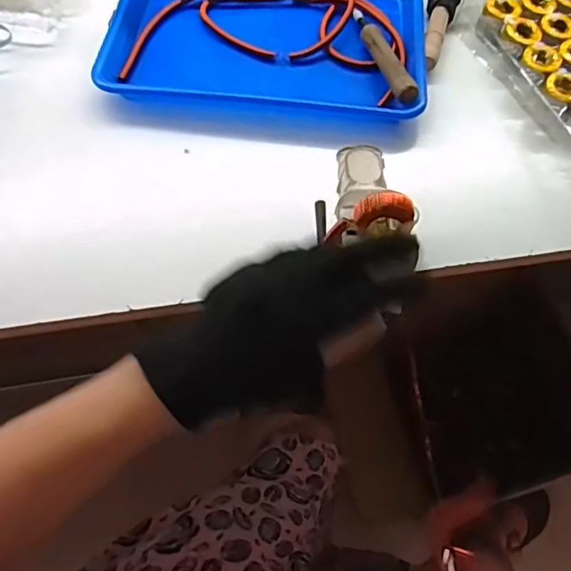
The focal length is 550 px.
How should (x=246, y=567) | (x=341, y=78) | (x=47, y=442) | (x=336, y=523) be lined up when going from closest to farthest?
1. (x=47, y=442)
2. (x=246, y=567)
3. (x=341, y=78)
4. (x=336, y=523)

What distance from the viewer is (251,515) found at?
1.878 feet

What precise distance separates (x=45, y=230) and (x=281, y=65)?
0.313 meters

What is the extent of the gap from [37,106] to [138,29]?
14.2 cm

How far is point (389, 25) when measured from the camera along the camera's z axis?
61.5 centimetres

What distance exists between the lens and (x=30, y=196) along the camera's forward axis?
59.2cm

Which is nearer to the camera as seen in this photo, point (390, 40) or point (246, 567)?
point (246, 567)

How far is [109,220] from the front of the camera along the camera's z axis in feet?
2.095

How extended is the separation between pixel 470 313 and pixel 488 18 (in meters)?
0.515

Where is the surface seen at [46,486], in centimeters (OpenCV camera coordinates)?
(-13.2, 11.2, 31.2)

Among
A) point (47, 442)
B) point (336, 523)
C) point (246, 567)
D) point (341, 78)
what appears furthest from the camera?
point (336, 523)

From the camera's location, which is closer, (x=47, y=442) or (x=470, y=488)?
(x=47, y=442)

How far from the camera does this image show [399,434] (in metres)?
0.957

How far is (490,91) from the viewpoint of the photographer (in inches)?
23.75

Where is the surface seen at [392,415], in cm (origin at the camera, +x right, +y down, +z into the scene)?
(19.3, 23.3, 96.4)

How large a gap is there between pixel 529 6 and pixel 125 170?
489mm

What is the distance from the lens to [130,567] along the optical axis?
1.712ft

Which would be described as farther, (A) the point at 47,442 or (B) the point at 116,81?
(B) the point at 116,81

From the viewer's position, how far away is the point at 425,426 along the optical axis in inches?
38.06

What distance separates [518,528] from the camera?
988 millimetres

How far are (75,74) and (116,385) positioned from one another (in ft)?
1.367

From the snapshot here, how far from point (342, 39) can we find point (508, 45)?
17.9 cm

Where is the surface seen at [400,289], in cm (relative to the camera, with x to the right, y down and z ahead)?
(6.8, 0.2, 31.7)
